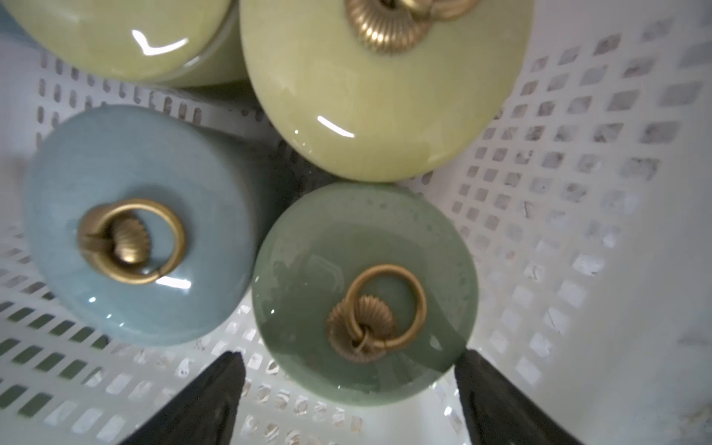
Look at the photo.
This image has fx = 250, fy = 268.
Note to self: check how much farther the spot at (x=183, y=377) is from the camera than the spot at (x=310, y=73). 5.8 cm
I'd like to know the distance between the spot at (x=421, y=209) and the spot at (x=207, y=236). 6.9 cm
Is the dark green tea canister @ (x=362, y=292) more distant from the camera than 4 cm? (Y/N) Y
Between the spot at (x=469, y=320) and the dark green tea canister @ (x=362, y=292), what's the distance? 3.8 cm
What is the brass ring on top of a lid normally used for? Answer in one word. Lifting
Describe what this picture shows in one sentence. Several glossy round containers in yellow-green, blue-grey and muted green, with brass ring pulls on top, sit in a white perforated basket, with two dark gripper fingers reaching in from the bottom edge.
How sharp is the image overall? Somewhat soft and blurry
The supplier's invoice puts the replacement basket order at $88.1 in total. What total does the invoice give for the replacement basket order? $88.1
